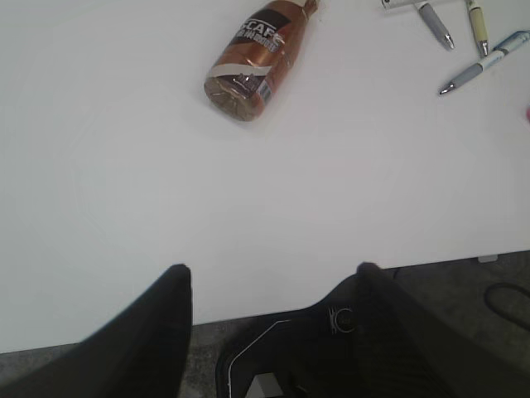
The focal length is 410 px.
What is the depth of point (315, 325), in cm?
97.5
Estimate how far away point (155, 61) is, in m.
0.390
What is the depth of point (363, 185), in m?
0.393
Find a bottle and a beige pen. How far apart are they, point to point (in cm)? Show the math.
Bottle: pixel (247, 75), depth ≈ 33.7 cm
Beige pen: pixel (479, 22), depth ≈ 44.3 cm
Difference in the image plane ≈ 25.9 cm
Depth difference = 44.3 − 33.7 = 10.6 cm
Distance = √(difference in the image plane² + depth difference²) = √(25.9² + 10.6²) = 28.0 cm
